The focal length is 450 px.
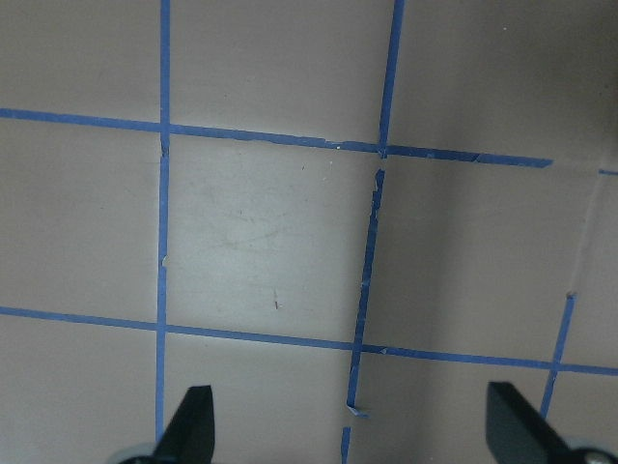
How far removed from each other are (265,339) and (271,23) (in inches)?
14.25

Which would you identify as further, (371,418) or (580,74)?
(371,418)

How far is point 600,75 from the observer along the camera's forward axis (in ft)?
1.530

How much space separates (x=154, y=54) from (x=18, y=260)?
0.298 meters

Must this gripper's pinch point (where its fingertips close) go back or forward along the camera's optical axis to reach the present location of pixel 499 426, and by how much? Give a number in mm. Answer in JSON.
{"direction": "back", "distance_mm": 25}

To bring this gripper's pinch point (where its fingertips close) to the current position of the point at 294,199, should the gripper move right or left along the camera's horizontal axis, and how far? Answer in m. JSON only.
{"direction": "left", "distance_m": 0.034}

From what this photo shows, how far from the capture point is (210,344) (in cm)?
55.7

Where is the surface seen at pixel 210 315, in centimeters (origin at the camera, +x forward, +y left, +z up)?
(54.8, 12.5, -10.4)

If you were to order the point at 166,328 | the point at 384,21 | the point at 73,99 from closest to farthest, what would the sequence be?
the point at 384,21, the point at 73,99, the point at 166,328

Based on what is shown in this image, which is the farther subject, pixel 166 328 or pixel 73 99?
pixel 166 328

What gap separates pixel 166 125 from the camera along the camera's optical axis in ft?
1.626

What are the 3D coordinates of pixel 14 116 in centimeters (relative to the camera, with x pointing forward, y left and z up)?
(49.7, 33.4, 12.8)

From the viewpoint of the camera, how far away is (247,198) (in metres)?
0.512

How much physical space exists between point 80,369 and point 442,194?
0.499m

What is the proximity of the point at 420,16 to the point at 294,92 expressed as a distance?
0.151 metres

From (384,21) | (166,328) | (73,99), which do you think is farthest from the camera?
(166,328)

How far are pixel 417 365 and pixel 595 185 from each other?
291mm

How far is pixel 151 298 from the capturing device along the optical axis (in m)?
0.545

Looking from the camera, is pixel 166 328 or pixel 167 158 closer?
pixel 167 158

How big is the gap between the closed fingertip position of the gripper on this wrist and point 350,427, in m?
0.462

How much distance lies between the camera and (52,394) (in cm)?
58.1

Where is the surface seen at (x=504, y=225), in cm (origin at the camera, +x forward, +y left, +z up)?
(50.8, -21.8, 0.6)

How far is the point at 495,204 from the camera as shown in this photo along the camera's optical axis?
502mm

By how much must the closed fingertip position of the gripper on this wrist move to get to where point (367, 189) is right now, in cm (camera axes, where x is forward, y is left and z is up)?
(34.4, -4.9, 10.5)

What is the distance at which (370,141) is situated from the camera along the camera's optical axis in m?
0.492

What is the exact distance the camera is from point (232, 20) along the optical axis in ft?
1.534

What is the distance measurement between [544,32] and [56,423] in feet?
2.469
